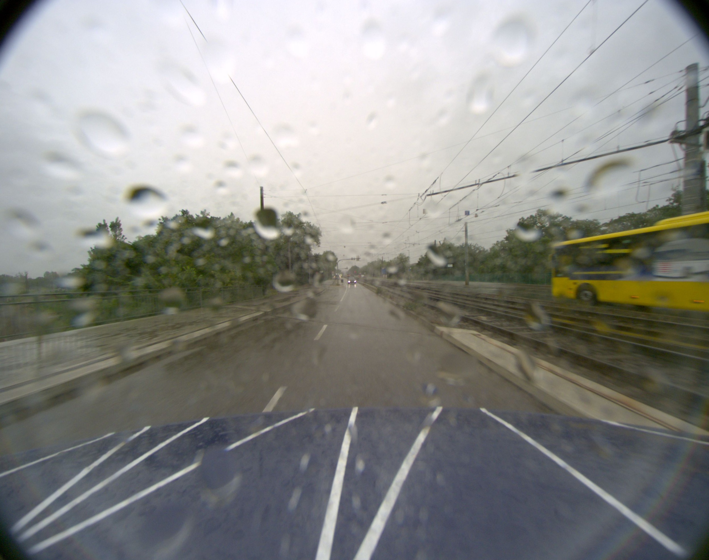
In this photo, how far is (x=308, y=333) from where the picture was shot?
8.00 m

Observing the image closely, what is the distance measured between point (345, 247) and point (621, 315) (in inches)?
1825

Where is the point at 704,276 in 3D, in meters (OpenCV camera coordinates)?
(10.11, -0.18, 7.23)

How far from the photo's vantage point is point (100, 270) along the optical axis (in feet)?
62.8

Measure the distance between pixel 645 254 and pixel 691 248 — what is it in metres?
1.12

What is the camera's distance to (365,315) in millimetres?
11240

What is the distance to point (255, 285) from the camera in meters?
23.3

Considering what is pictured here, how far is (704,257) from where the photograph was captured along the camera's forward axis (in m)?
7.20

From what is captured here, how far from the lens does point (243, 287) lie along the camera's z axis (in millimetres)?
20730

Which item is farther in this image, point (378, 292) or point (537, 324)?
point (378, 292)

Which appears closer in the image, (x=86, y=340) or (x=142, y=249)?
(x=86, y=340)

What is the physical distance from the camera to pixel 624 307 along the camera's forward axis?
9.49 metres

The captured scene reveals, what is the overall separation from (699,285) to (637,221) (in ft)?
213

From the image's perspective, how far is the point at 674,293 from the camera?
792 centimetres

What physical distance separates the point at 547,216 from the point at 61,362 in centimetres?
6757

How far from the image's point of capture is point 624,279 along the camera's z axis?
9401 millimetres

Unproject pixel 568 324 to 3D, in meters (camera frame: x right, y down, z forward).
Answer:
(6.60, 1.31, 7.75)

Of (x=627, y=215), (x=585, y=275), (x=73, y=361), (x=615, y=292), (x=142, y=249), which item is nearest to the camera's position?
(x=73, y=361)

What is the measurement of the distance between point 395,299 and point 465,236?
21.2 meters

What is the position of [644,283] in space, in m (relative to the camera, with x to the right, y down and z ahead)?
(10.13, 0.04, 8.73)

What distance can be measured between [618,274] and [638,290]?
899mm

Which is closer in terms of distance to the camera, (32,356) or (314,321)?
(32,356)

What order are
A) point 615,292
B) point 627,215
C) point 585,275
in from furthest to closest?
point 627,215 > point 585,275 > point 615,292
